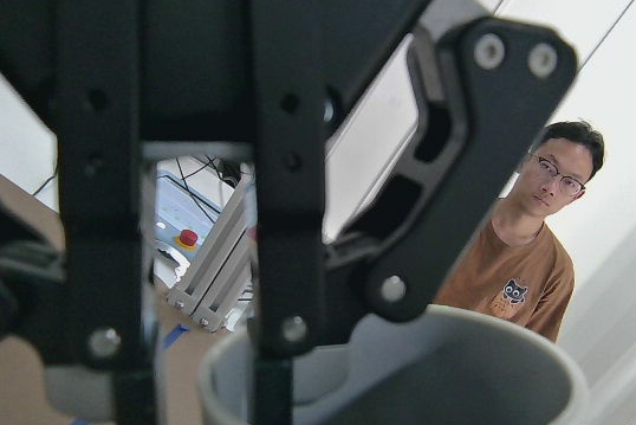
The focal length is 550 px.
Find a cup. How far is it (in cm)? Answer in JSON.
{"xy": [445, 412], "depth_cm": 15.4}
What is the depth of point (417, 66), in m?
0.112
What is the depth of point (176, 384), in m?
0.510
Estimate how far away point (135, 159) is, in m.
0.091
